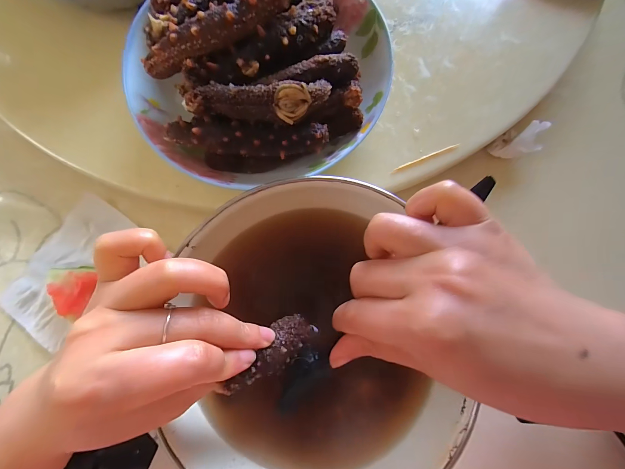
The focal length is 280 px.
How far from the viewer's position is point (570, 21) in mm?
254

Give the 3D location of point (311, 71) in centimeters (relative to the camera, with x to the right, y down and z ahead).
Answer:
(0.0, -11.0, 19.2)

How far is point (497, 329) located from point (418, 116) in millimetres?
190

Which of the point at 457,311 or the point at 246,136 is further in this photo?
the point at 246,136

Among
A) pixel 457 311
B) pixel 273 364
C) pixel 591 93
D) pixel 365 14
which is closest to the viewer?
pixel 457 311

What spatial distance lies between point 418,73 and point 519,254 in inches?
7.44

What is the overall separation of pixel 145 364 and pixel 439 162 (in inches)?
9.53

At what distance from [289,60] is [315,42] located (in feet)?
0.081

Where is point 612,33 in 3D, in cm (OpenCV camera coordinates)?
(30.1, -20.2, 28.5)

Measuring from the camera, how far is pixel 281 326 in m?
0.187

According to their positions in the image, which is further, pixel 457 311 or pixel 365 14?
pixel 365 14

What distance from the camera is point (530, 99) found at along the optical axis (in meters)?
0.241

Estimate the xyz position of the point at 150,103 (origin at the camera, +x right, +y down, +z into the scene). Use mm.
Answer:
(-124, -100, 217)

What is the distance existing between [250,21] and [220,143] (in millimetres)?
78

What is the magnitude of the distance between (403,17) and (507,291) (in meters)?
0.262

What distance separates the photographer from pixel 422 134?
9.46 inches

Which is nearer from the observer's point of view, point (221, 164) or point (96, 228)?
point (221, 164)

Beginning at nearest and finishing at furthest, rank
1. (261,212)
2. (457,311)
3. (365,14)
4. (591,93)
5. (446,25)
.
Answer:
1. (457,311)
2. (261,212)
3. (365,14)
4. (446,25)
5. (591,93)

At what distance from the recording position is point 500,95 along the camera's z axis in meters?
0.241

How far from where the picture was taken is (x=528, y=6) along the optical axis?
0.846ft

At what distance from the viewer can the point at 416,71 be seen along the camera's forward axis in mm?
251

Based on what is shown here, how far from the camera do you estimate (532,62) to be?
24.8 centimetres

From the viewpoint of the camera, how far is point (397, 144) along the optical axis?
0.783 ft
